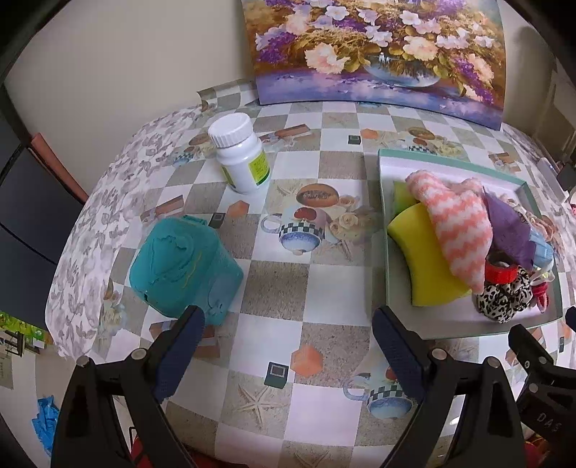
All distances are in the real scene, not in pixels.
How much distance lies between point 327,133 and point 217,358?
35.6 centimetres

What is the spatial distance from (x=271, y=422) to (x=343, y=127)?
1.384 feet

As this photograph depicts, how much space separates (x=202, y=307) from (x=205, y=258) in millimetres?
43

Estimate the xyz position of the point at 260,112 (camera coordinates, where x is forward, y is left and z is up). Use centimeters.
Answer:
(39.9, 5.6, 28.2)

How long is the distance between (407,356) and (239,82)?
574 millimetres

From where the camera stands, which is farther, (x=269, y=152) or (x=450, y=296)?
(x=269, y=152)

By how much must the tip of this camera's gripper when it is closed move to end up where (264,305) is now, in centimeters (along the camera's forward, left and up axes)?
(8.8, 2.3, -2.4)

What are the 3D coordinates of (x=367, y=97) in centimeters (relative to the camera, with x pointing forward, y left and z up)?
(35.3, -16.5, 30.6)

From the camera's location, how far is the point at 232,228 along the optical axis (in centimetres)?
26.9

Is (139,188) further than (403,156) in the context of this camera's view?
Yes

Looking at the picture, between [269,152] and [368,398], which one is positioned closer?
[368,398]

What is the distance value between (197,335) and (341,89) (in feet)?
1.548

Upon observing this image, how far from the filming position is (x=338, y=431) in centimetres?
14.6

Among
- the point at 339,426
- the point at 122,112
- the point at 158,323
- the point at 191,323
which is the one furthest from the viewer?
the point at 122,112

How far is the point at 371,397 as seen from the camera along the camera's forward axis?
0.157 meters

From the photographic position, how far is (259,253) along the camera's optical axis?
24.6cm

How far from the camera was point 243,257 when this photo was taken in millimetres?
248

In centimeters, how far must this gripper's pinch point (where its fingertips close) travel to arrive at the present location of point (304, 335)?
8.5

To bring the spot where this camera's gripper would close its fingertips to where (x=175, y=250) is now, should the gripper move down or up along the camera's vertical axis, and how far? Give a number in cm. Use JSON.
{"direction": "up", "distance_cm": 3.3}

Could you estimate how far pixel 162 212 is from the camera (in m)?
0.312

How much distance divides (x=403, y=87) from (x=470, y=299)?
0.407m

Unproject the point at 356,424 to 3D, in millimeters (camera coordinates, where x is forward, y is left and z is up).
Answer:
(146, -64, -163)

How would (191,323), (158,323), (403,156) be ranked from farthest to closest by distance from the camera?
(403,156) → (158,323) → (191,323)

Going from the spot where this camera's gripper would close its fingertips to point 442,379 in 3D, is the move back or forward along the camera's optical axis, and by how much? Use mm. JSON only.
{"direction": "back", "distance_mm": 79}

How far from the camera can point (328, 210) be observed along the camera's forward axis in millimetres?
256

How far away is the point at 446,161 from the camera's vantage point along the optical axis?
9.16 inches

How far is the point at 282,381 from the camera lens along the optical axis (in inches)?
7.07
